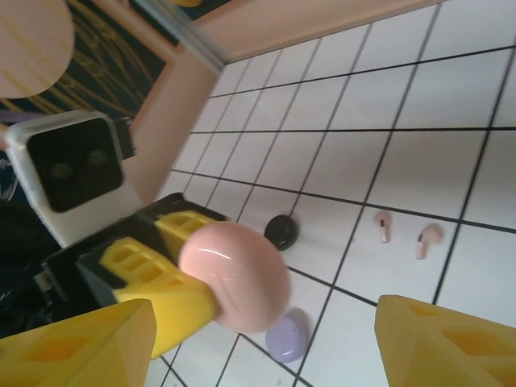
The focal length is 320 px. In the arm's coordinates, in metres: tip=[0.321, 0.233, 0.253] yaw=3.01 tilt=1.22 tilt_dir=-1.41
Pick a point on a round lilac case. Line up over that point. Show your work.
Round lilac case: at (287, 338)
Spot straight below the gripper: below the picture
Error right in the picture: about -0.148 m
Error up in the picture: about 0.058 m
Picture right, in the arm's axes = (cos(yaw), sin(yaw)) = (cos(3.01), sin(3.01)) = (-0.991, 0.131)
Picture up, in the arm's axes = (-sin(yaw), cos(yaw)) = (-0.131, -0.991)
Move = error right * picture right + error up * picture up = -0.148 * (-0.991, 0.131) + 0.058 * (-0.131, -0.991) = (0.139, -0.077) m
Target = tip + move = (0.321, 0.233) + (0.139, -0.077) = (0.460, 0.156) m
Distance to move = sqrt(0.139^2 + (-0.077)^2) = 0.159 m
Lined up already (within 0.02 m)? 0.159 >= 0.02, so no
